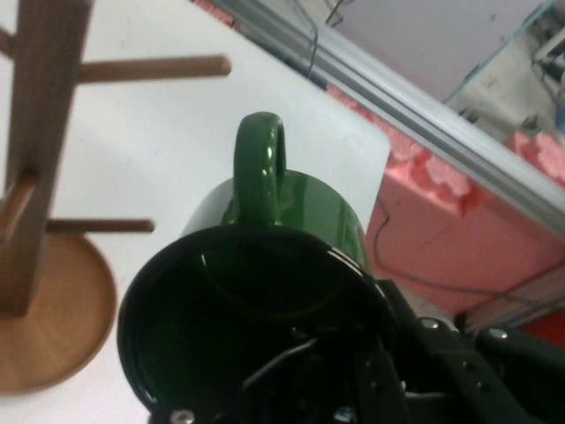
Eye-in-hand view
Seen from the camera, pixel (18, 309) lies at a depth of 41 cm.
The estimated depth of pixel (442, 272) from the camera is 136 cm.
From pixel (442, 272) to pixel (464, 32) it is 59 cm.
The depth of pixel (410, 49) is 112 cm.
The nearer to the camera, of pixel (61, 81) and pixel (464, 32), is pixel (61, 81).
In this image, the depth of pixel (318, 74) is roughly 98 cm.
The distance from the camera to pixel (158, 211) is 54 cm.
